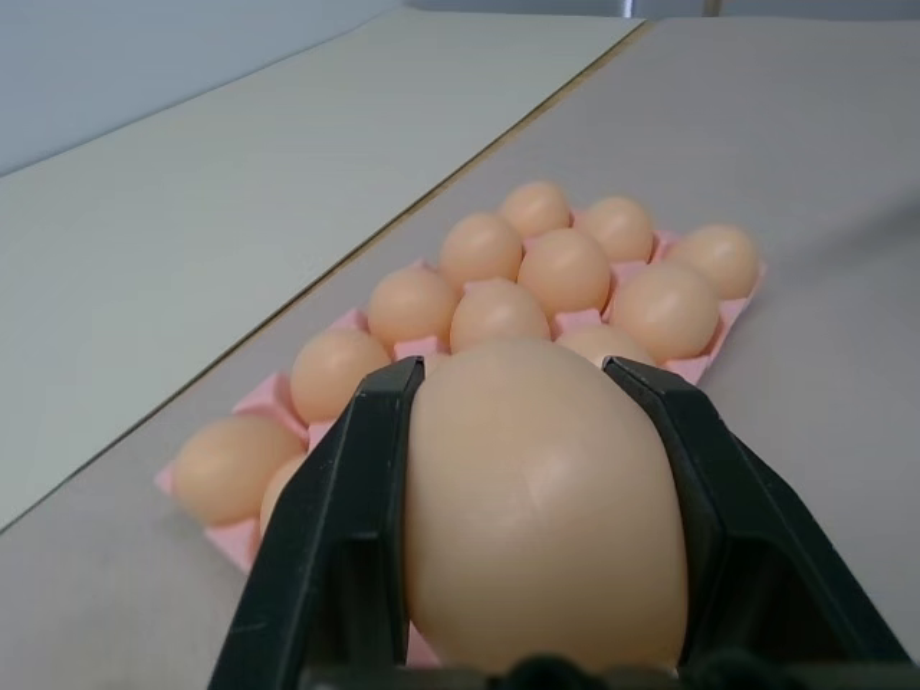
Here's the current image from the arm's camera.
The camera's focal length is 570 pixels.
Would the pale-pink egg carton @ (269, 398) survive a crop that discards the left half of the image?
no
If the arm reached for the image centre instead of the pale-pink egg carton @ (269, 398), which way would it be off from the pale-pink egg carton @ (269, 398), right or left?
right
